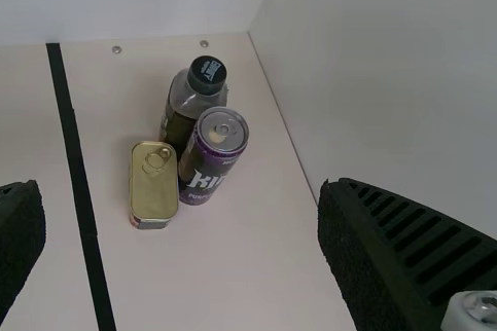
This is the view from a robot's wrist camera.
Input: Nudge the bottle at (x=200, y=88) a little rightward in the picture: are the dark strip at (x=67, y=113) and the bottle at (x=200, y=88) then closer together or further apart?
A: further apart
B: closer together
Output: A
Input: If the camera photo were rotated 180 degrees, which side of the can at (x=220, y=137) would the dark strip at (x=67, y=113) appear on: right or left?
A: left
B: right
Output: B
